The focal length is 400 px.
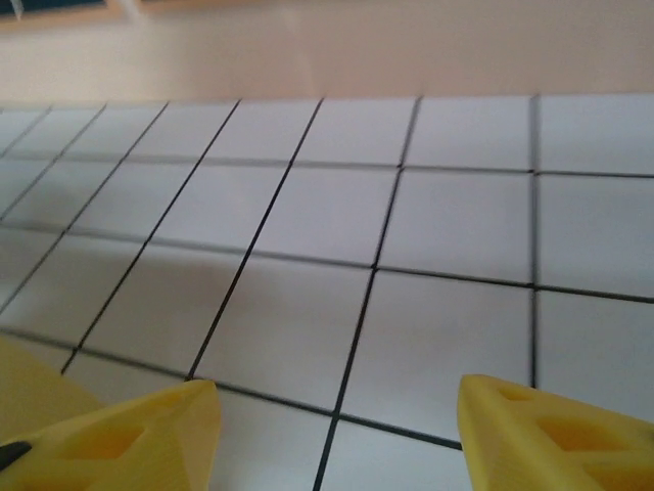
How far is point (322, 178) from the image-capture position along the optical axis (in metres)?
0.34

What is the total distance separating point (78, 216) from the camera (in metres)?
0.39

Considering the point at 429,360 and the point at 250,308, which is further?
the point at 250,308

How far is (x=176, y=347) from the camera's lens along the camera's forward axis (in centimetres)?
27.5

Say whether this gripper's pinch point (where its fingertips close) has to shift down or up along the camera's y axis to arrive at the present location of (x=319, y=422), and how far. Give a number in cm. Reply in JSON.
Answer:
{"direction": "down", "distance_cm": 6.2}

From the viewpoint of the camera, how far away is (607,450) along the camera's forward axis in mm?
61

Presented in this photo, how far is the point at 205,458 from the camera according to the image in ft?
0.28

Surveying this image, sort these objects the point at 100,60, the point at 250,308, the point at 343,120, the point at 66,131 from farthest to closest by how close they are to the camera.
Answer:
the point at 66,131
the point at 100,60
the point at 343,120
the point at 250,308

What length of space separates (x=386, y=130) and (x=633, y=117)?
19.2 centimetres

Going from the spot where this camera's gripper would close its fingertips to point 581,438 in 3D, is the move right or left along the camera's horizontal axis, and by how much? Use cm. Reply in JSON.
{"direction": "right", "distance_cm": 4.2}

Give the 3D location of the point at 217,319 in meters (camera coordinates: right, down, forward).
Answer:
(-0.076, 0.049, 0.281)

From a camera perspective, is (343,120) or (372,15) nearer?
(372,15)

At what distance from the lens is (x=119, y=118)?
491 mm

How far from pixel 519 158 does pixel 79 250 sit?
38.1 cm

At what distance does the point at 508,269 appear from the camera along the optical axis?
0.840 ft

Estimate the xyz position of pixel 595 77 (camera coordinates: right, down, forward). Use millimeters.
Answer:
(218, -140, 324)

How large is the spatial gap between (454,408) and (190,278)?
0.678 feet

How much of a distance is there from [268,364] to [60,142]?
421 mm

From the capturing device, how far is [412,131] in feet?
1.17

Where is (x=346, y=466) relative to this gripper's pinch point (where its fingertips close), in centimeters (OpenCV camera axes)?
(0.8, 7.8, 11.5)

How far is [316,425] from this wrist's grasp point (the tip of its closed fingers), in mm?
146

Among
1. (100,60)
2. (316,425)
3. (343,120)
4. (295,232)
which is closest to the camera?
(316,425)

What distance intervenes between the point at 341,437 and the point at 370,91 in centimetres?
31.2

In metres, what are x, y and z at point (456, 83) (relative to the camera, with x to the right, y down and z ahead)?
(0.117, -0.150, 0.362)

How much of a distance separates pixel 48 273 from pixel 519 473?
0.40m

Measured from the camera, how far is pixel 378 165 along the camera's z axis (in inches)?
13.39

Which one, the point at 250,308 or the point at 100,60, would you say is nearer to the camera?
the point at 250,308
